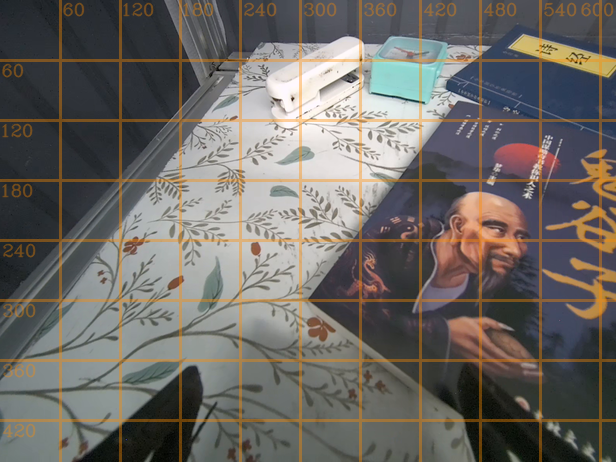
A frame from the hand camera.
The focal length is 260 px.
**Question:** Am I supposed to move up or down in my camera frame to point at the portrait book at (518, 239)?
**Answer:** up

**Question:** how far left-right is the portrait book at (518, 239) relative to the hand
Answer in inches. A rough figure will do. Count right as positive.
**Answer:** 4

